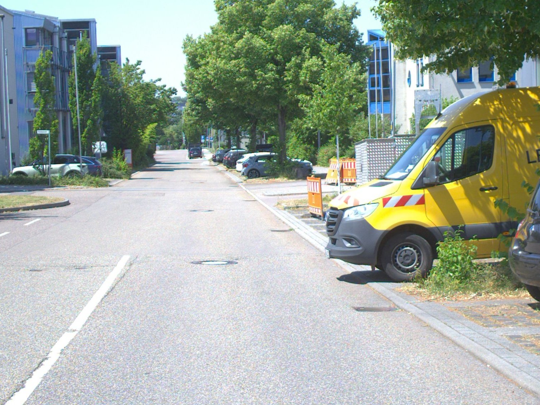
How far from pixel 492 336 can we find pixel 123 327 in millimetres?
3894

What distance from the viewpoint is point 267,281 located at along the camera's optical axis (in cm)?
1771

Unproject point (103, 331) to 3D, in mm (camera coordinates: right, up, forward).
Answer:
(-1698, -1303, 12495)

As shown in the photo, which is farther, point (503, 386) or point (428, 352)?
point (428, 352)

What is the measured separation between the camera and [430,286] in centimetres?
1566

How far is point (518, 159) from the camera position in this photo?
16.5 metres

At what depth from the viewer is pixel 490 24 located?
14106mm

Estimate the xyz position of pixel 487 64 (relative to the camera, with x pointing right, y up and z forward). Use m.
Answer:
(2.77, 1.75, 15.54)

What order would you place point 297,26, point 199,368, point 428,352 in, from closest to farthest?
point 199,368 < point 428,352 < point 297,26

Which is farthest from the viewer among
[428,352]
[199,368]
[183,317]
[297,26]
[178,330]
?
[297,26]

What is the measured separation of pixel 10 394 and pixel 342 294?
730 centimetres

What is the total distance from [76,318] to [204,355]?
3092mm

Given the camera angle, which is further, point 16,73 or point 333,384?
point 16,73

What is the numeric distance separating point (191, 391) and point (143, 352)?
2193 mm

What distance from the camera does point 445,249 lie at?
16.6 meters

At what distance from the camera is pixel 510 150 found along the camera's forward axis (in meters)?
16.5

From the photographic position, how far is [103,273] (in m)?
19.3

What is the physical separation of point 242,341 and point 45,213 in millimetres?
28222

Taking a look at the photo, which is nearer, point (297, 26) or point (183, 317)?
point (183, 317)

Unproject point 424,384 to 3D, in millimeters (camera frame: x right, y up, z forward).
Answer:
(1156, -1351, 9127)

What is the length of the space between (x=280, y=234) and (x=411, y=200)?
11618 mm

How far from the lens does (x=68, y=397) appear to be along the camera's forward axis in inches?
347

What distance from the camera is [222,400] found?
28.3ft
